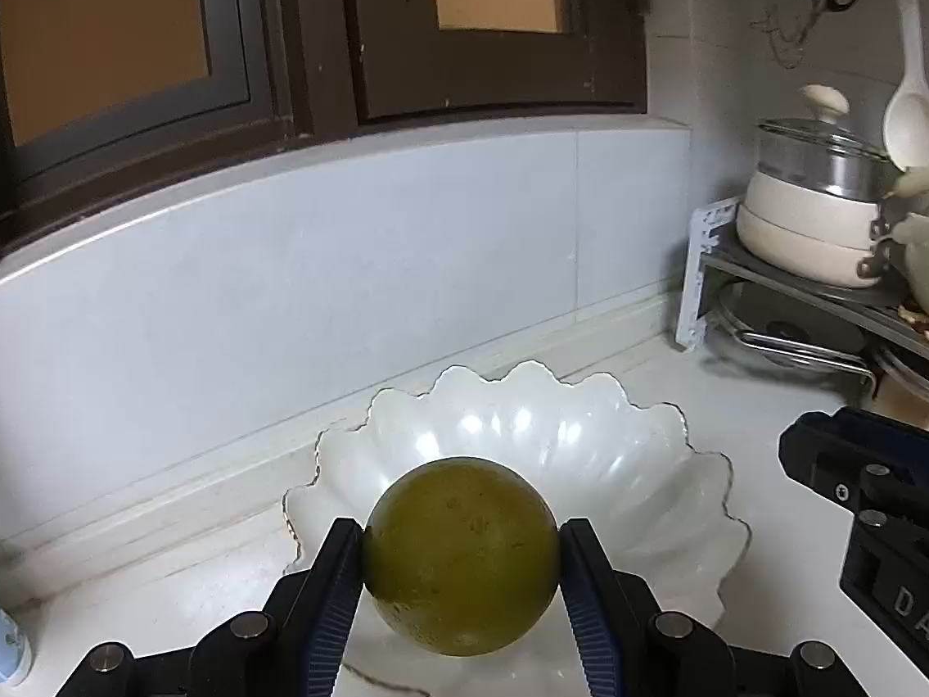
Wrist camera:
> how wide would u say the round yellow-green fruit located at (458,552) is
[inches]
1.7 inches
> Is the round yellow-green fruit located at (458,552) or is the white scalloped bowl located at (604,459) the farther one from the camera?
the white scalloped bowl
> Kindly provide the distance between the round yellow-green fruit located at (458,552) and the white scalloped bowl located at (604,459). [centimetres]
29.7 centimetres
